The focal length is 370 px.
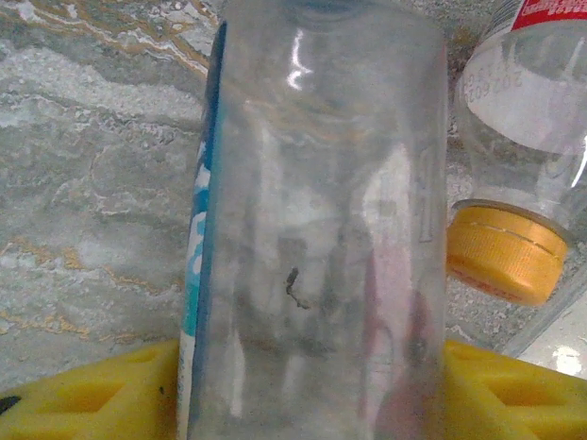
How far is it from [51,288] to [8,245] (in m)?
0.02

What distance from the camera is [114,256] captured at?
0.368 ft

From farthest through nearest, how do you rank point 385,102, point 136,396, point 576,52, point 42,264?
point 385,102
point 42,264
point 576,52
point 136,396

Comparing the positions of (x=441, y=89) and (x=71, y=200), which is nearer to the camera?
(x=71, y=200)

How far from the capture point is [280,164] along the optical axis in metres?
0.12

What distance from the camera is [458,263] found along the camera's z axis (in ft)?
0.33

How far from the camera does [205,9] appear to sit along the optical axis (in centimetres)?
12.2

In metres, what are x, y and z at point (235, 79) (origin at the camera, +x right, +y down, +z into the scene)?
(-0.019, -0.046, 0.122)

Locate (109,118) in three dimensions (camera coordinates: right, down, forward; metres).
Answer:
(-0.057, -0.032, 0.114)

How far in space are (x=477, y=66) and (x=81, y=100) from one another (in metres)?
0.12

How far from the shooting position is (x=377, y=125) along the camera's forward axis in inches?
5.01

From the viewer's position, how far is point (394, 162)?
0.13 m

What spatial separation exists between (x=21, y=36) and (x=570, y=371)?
0.730ft

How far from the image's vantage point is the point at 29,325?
0.11 meters

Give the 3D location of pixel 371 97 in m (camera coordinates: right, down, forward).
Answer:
(0.027, -0.042, 0.128)

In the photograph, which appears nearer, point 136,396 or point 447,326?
point 136,396

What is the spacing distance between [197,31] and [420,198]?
0.305ft

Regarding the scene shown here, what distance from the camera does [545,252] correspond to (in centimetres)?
9.1

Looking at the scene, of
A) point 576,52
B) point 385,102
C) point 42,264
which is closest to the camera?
point 576,52

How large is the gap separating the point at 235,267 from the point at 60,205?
0.182 feet

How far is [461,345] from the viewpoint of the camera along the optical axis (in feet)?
0.27

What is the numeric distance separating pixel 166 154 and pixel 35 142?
0.124ft

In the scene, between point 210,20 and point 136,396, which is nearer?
point 136,396
